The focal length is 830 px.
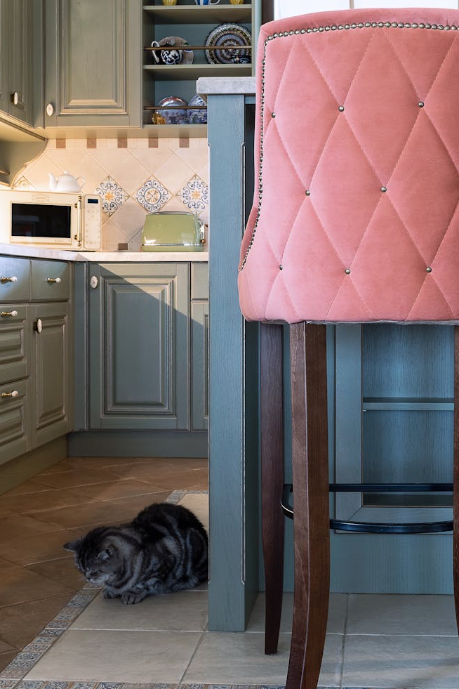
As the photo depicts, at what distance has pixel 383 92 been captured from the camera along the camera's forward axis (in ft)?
3.86

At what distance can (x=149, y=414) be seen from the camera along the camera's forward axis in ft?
12.4

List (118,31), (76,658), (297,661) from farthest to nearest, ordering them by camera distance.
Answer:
1. (118,31)
2. (76,658)
3. (297,661)

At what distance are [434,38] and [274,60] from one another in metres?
0.24

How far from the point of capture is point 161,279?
12.2 ft

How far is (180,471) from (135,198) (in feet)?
5.14

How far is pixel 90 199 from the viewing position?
4.09m

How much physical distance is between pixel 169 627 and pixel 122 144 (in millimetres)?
3073

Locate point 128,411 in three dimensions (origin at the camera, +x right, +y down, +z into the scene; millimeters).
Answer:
(-458, 306, 3776)

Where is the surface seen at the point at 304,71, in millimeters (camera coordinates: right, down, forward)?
(111, -400, 1212)

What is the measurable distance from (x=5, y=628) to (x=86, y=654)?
0.24m

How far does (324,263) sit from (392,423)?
0.77m

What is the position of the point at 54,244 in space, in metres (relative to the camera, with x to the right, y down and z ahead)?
(-0.84, -0.48, 3.99)

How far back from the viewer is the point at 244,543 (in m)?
1.73

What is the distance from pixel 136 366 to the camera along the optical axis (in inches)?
148

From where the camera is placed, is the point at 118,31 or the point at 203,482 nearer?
the point at 203,482

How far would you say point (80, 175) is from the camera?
14.2ft

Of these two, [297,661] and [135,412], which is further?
[135,412]

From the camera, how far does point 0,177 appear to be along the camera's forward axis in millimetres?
4318

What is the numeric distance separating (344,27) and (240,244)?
59cm

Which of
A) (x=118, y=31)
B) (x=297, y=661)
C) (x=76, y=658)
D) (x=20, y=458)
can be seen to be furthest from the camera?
(x=118, y=31)

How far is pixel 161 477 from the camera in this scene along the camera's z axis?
3.34 metres

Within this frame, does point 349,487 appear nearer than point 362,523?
No
